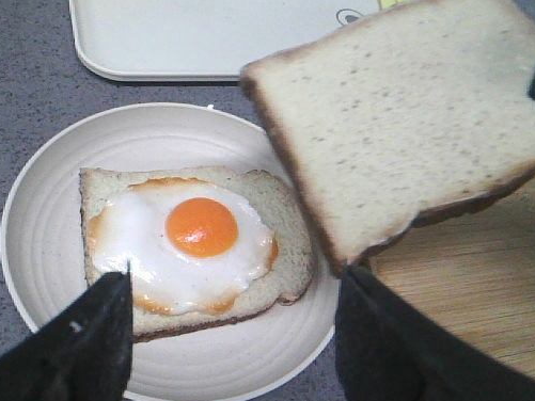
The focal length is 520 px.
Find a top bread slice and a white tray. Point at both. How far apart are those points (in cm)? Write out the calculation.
Top bread slice: pixel (400, 118), depth ≈ 24.8 cm
White tray: pixel (197, 12), depth ≈ 47.1 cm
Difference in the image plane ≈ 16.5 cm
Depth difference = 47.1 − 24.8 = 22.3 cm
Distance = √(difference in the image plane² + depth difference²) = √(16.5² + 22.3²) = 27.7 cm
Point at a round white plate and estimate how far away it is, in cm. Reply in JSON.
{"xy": [230, 364], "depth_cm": 27.7}
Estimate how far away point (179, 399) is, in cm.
24.8
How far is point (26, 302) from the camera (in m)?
0.25
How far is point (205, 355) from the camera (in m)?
0.28
